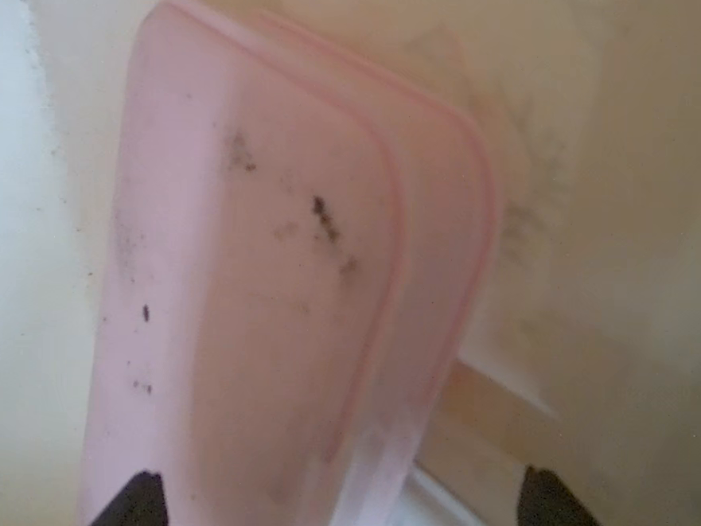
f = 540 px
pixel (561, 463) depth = 0.102 meters
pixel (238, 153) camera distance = 0.095 meters
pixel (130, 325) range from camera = 0.129 meters
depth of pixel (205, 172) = 0.101 meters
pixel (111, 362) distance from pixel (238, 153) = 0.073 meters
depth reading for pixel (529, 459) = 0.106 meters
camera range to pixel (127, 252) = 0.123 meters
